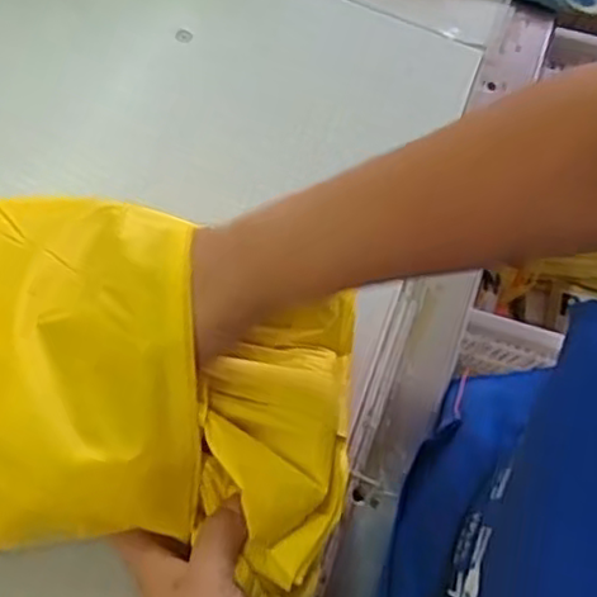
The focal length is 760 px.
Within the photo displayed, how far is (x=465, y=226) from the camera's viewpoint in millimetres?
390

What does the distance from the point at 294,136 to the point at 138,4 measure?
0.190m

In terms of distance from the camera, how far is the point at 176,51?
0.644 m

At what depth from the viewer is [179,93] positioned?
0.627m

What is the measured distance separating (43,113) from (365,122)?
274mm

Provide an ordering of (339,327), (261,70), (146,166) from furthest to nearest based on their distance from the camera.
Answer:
(261,70), (146,166), (339,327)

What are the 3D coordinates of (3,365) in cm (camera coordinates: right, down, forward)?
(-16.2, 3.7, 40.7)

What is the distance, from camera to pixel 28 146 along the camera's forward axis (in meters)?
0.566

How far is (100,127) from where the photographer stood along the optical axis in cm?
59.5

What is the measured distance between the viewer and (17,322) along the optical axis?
1.380 feet

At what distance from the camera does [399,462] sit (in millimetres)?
545

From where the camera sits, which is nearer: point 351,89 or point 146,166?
point 146,166

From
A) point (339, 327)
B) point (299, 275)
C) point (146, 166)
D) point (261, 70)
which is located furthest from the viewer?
point (261, 70)

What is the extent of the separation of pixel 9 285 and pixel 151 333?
0.341 feet

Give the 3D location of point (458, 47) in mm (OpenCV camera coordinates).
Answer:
(147, -236, 721)

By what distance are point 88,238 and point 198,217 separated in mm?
149

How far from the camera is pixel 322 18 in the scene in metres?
0.695

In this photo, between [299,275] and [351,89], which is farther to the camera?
[351,89]

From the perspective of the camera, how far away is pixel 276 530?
0.402 m

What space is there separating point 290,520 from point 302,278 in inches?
4.67

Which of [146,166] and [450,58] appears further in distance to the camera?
[450,58]

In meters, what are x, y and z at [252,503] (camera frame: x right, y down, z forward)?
(-0.025, 0.098, 0.400)

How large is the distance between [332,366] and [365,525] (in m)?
0.106
